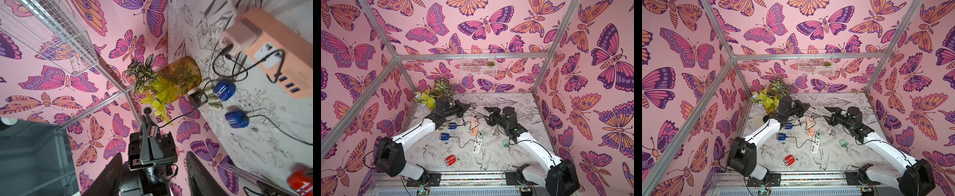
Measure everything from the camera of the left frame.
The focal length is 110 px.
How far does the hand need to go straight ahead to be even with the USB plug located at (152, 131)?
79 mm ahead.
